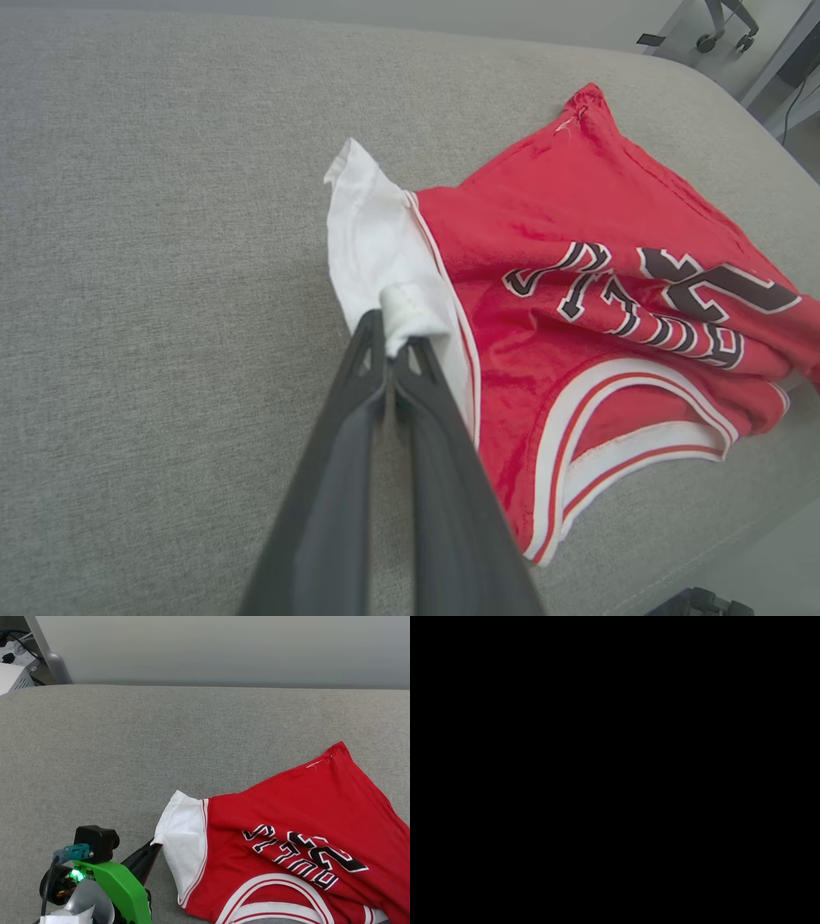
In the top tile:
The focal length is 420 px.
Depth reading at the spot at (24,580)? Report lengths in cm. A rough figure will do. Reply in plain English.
From where the picture was taken, the spot at (24,580) is about 14 cm away.
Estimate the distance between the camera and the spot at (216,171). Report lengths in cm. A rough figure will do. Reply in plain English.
The camera depth at the spot at (216,171) is 23 cm.
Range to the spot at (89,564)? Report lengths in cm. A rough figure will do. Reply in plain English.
The spot at (89,564) appears at a camera distance of 15 cm.
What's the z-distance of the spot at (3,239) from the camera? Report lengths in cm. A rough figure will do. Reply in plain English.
As far as I can tell, the spot at (3,239) is 18 cm from the camera.
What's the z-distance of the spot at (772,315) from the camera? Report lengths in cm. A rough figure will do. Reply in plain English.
The camera sees the spot at (772,315) at a depth of 26 cm.
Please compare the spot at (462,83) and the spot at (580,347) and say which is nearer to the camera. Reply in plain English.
When the spot at (462,83) and the spot at (580,347) are compared by distance to the camera, the closer is the spot at (580,347).
